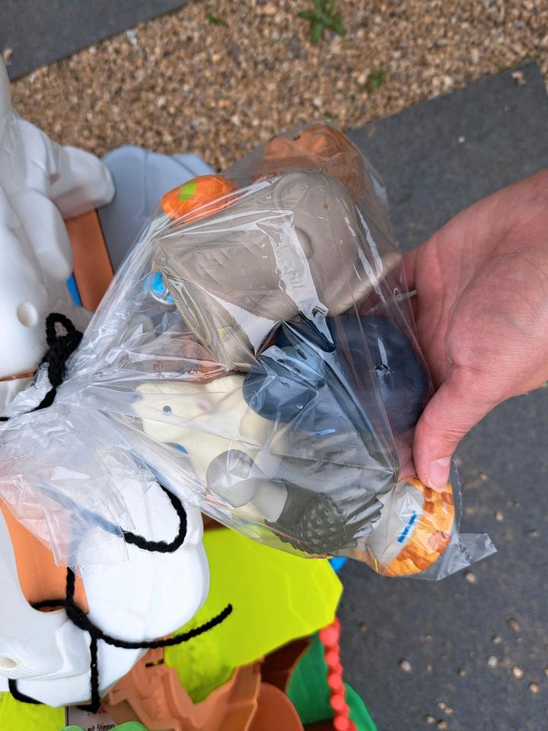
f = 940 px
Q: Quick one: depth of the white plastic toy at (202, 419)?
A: 45.4 centimeters.
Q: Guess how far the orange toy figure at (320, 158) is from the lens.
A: 55.0 centimeters.
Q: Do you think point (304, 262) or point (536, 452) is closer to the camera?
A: Point (304, 262).
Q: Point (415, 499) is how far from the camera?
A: 49.4 centimeters.
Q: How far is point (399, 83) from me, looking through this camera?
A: 72.4 centimeters.
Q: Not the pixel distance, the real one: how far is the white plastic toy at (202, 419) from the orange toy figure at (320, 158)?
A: 18.6 centimeters.
